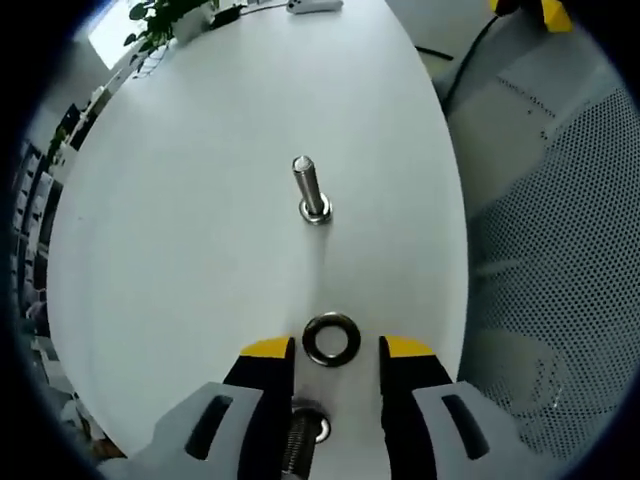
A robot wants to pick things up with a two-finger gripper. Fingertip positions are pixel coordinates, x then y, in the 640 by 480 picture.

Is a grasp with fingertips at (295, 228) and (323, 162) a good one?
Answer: Yes

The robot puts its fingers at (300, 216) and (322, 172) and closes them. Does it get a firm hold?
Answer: Yes

